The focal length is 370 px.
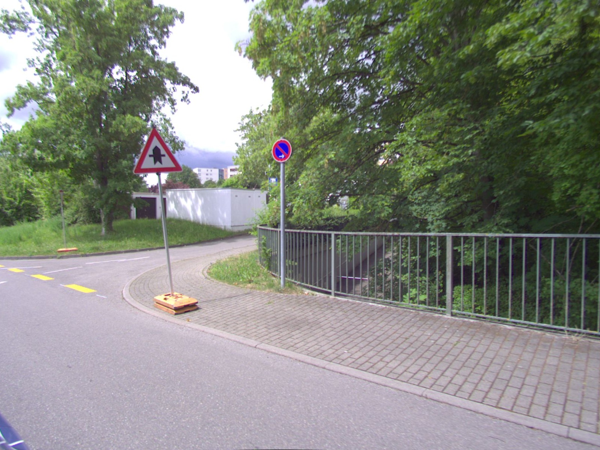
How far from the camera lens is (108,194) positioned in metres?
20.5

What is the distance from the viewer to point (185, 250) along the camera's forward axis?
17.6m

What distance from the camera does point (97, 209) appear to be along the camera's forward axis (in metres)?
25.1

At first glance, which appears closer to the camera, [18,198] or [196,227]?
[196,227]

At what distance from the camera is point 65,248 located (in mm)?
17403

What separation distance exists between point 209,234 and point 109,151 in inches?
288

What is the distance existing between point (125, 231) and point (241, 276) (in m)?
16.3

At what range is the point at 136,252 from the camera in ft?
58.2

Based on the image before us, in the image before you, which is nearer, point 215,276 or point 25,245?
point 215,276

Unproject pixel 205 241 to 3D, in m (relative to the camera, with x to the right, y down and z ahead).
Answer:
(-5.58, 0.93, 21.92)

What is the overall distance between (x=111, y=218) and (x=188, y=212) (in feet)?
19.2

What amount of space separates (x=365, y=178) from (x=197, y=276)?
538cm

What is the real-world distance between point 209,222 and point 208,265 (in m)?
15.5

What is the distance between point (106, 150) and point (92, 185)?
5.39 meters

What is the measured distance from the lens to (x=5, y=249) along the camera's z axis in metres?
18.0

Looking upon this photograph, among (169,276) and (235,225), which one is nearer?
(169,276)

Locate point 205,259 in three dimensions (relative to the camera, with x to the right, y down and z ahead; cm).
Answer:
(-321, 114, 1256)

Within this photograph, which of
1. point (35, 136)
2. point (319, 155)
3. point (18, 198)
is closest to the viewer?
point (319, 155)

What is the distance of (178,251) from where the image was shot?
1724cm

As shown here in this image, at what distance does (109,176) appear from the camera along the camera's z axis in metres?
21.5

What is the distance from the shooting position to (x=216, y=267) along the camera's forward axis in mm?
10124

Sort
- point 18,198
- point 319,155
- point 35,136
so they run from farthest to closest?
point 18,198
point 35,136
point 319,155

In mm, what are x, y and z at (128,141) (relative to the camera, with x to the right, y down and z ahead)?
(-9668, -4604, 20708)
